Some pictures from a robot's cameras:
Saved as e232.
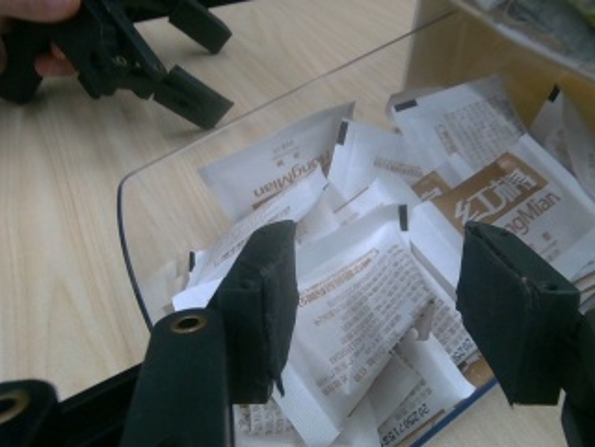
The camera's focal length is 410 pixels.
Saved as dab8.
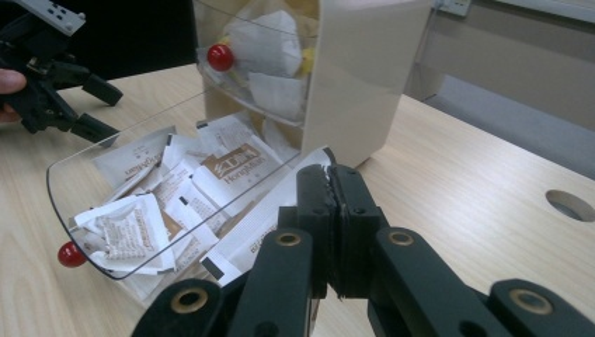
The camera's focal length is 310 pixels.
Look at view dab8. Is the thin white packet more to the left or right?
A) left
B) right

A

